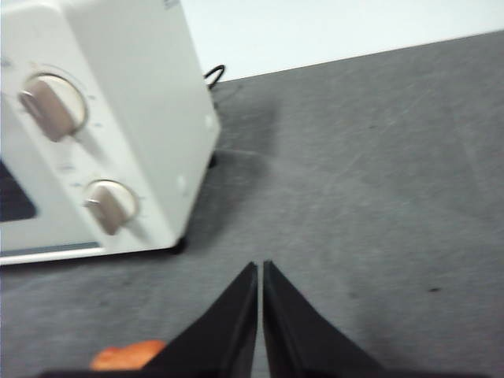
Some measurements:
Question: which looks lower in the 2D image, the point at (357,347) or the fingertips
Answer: the point at (357,347)

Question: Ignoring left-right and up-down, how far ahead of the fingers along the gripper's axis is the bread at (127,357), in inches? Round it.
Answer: 2 inches

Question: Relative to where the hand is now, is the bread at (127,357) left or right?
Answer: left

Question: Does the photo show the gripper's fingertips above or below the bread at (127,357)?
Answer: above

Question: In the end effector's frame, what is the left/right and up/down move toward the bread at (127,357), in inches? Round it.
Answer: left 3 inches; down 4 inches

